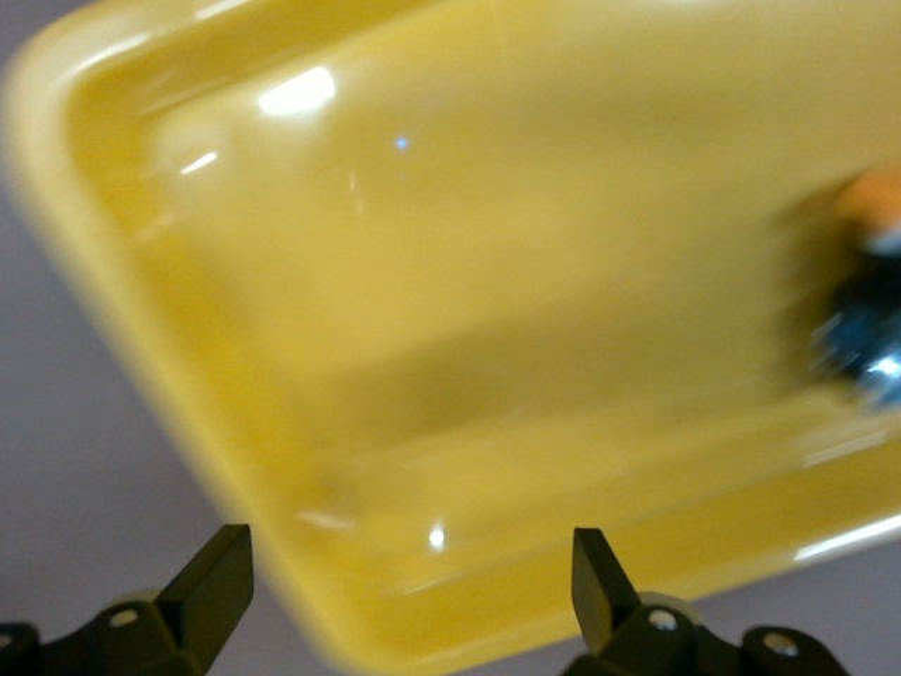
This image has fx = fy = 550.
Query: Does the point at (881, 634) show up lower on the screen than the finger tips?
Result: yes
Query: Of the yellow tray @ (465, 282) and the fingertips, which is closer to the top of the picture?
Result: the yellow tray @ (465, 282)
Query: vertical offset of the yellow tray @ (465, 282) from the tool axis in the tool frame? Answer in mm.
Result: up 76
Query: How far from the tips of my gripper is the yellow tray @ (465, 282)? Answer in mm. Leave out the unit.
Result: 89
